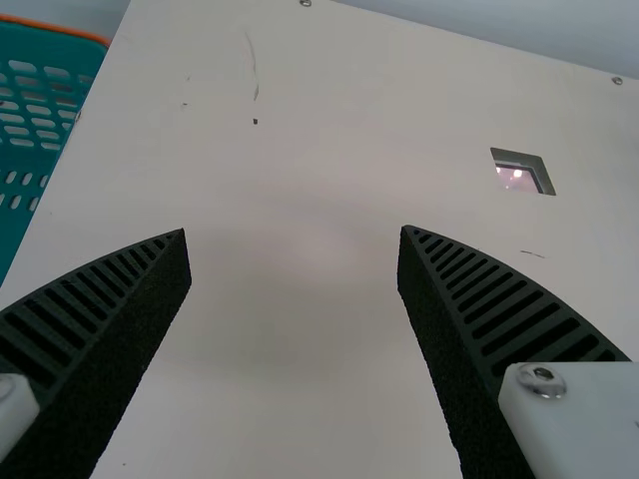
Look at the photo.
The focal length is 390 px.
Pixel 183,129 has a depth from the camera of 308mm.
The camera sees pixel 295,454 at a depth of 215mm.
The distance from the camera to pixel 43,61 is 405mm.
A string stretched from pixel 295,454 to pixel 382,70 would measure 368mm.
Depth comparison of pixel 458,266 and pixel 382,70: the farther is pixel 382,70.
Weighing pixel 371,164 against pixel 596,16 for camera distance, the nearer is pixel 371,164.
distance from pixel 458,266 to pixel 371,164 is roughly 244mm
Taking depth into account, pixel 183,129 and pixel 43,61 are 228mm apart.
